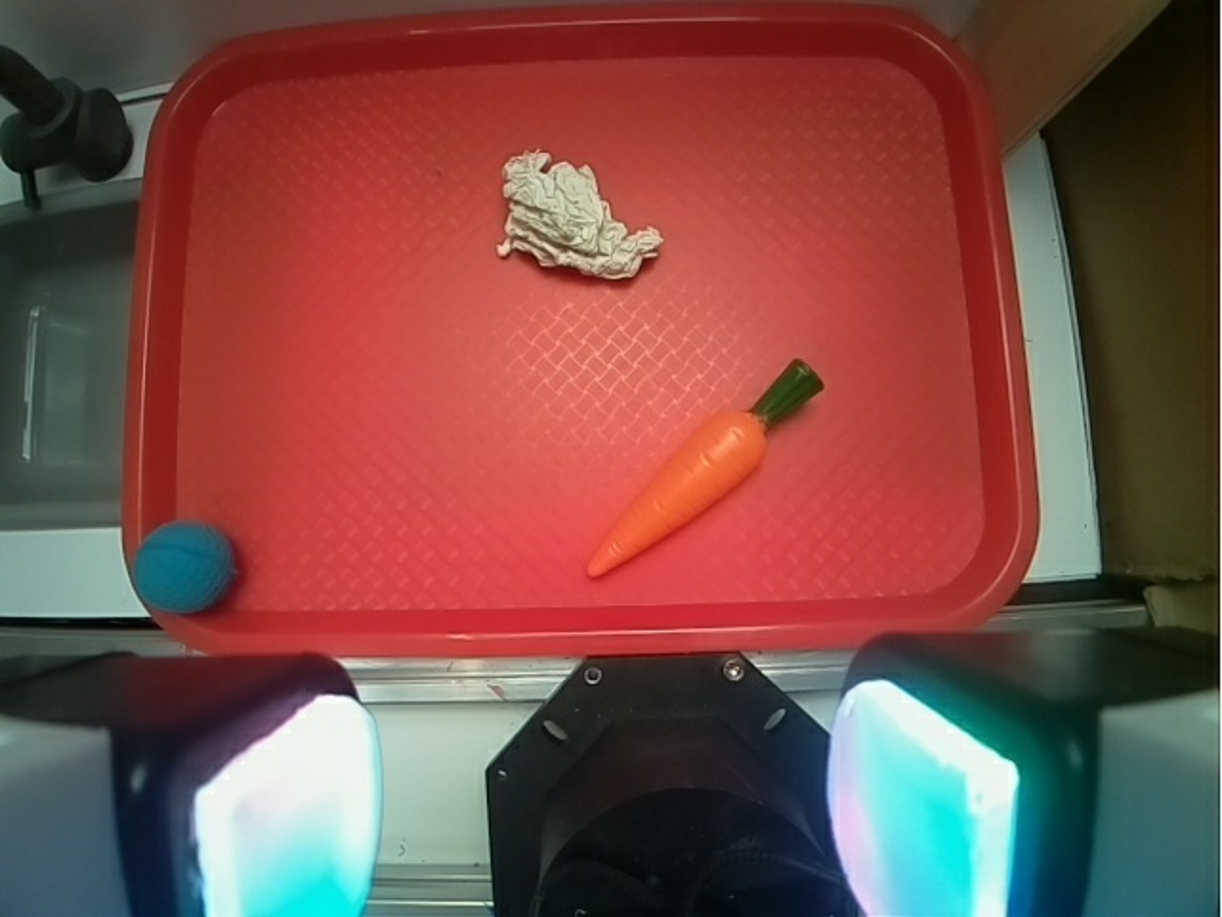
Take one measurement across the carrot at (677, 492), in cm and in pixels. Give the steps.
Physical size ≈ 12.9 cm
Edge pixels: (588, 570), (814, 373)
Size in pixels = √((814 - 588)² + (570 - 373)²) = 300 px
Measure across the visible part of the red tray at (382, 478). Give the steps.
Physical size ≈ 41.1 cm
Edge pixels: (130, 347), (1019, 316)
Size in pixels = √((1019 - 130)² + (347 - 316)²) = 890 px
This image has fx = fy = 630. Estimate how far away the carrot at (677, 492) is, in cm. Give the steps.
Depth = focal length · physical size / size in pixels = 630 · 12.9 / 300 = 27.1 cm
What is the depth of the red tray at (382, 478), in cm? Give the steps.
Depth = focal length · physical size / size in pixels = 630 · 41.1 / 890 = 29.1 cm
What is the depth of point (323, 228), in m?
0.296
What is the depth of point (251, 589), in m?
0.283
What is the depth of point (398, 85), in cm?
30.2
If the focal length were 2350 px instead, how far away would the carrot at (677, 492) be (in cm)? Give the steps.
Depth = focal length · physical size / size in pixels = 2350 · 12.9 / 300 = 101.0 cm
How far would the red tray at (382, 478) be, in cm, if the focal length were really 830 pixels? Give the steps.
Depth = focal length · physical size / size in pixels = 830 · 41.1 / 890 = 38.3 cm
